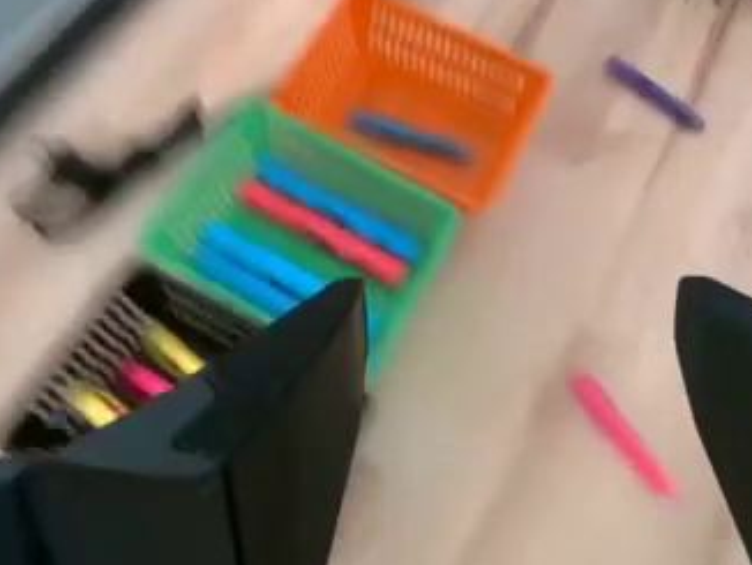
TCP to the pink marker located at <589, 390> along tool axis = 11.7 inches.
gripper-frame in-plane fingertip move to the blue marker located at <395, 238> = Left: 2.1 inches and down: 5.4 inches.
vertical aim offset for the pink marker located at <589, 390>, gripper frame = Down: 8.8 inches.
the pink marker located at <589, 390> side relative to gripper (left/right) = Right.
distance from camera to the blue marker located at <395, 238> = 18.7 inches.
